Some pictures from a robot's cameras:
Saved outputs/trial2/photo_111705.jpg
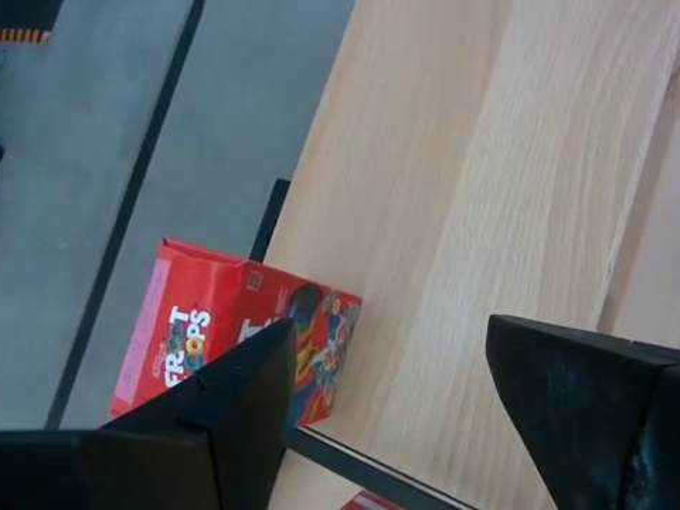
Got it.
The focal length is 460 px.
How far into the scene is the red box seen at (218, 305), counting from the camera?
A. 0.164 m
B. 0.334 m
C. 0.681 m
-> A. 0.164 m
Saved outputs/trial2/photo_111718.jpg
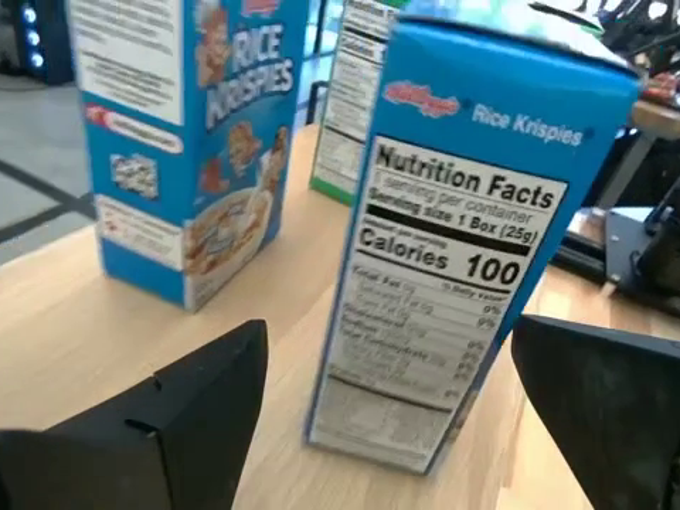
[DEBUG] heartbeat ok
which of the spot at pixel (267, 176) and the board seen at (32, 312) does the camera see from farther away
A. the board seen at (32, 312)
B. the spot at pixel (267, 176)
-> B. the spot at pixel (267, 176)
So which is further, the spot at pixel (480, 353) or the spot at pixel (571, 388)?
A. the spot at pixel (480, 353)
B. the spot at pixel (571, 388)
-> A. the spot at pixel (480, 353)
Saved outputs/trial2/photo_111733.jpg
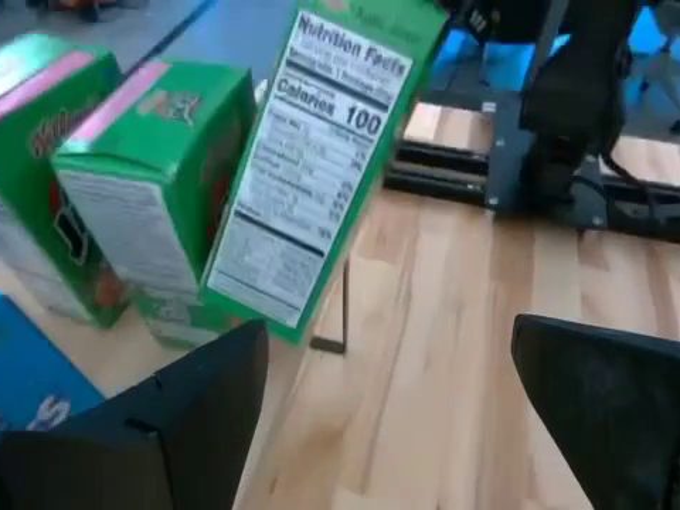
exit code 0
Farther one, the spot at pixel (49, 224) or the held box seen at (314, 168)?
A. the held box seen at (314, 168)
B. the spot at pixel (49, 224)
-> B. the spot at pixel (49, 224)
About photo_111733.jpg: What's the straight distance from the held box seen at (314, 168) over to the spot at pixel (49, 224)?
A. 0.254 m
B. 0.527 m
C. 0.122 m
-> C. 0.122 m
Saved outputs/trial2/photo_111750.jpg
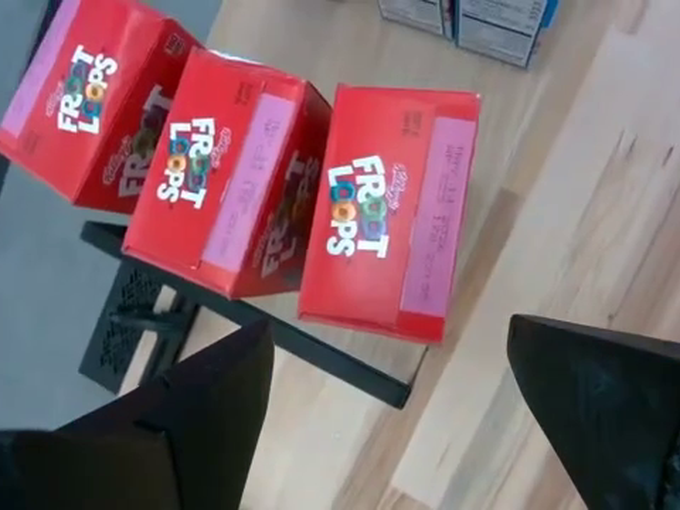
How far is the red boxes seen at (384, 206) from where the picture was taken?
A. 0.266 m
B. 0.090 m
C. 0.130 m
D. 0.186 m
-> C. 0.130 m
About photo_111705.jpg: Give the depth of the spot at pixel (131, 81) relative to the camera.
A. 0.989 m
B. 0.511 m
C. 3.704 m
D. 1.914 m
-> D. 1.914 m
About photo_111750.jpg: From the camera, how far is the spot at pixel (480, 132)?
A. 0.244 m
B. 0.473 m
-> A. 0.244 m
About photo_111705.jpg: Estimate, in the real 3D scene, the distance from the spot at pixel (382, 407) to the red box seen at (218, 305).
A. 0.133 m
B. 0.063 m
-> A. 0.133 m
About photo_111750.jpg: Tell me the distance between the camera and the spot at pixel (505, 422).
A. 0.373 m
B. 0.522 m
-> A. 0.373 m
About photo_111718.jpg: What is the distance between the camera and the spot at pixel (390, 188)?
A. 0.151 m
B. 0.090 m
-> B. 0.090 m
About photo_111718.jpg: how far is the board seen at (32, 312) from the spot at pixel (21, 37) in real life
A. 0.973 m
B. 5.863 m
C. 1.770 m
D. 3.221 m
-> D. 3.221 m
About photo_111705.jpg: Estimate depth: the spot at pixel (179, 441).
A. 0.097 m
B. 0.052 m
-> B. 0.052 m
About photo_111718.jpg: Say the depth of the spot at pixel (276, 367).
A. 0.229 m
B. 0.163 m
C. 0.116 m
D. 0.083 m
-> B. 0.163 m
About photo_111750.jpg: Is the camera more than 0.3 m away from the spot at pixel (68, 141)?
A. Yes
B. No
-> B. No
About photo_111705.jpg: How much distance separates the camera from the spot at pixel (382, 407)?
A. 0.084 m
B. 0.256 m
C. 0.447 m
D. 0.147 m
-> B. 0.256 m
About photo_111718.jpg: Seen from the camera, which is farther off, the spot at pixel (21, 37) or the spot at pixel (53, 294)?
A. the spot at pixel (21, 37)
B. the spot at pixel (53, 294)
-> A. the spot at pixel (21, 37)
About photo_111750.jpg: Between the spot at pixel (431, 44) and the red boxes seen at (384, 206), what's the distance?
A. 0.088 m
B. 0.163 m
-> B. 0.163 m
